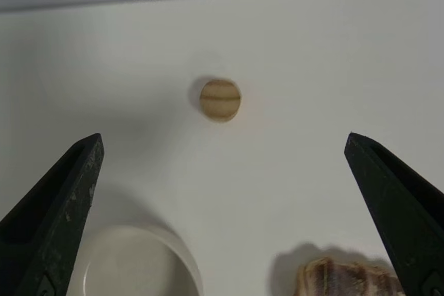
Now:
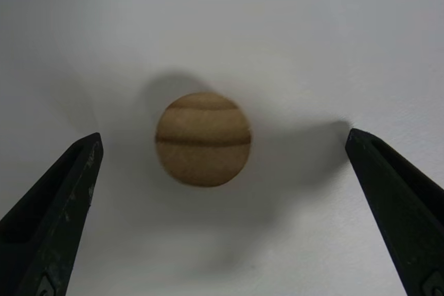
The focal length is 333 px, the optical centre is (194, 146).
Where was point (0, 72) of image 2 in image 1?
[122, 78]
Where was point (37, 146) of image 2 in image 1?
[136, 112]
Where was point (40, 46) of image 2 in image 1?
[143, 66]
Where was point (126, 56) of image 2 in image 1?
[182, 71]
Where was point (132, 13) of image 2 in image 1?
[185, 53]
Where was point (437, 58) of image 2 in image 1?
[324, 73]
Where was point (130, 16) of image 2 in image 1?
[185, 54]
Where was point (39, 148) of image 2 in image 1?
[137, 113]
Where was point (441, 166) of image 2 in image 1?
[332, 123]
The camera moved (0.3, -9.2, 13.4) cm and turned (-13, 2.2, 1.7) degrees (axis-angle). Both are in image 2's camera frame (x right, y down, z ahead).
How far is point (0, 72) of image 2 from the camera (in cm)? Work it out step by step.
In image 1: (122, 78)
Lens distortion: small
With the camera's turn undone = (122, 78) rotated by (13, -2.2, -1.7) degrees = (99, -5)
Disparity in x = 99 - 0 = 99 px
Pixels from centre = 99 - 194 = -95 px
Depth = (focal length · move right - pixels from centre · move ahead) / disparity = (333 · 0.3 - (-95) · 13.4) / 99 = (99.9 - (-1273)) / 99 = 1372.9 / 99 = 13.9 cm
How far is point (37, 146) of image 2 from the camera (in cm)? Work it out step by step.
In image 1: (136, 112)
Lens distortion: small
With the camera's turn undone = (136, 112) rotated by (13, -2.2, -1.7) degrees = (117, 34)
Disparity in y = 34 - 146 = -112 px
Pixels from centre = 34 - 146 = -112 px
Depth = (focal length · move down - pixels from centre · move ahead) / disparity = (333 · (-9.2) - (-112) · 13.4) / (-112) = (-3063.6 - (-1500.8)) / (-112) = -1562.8 / (-112) = 14.0 cm
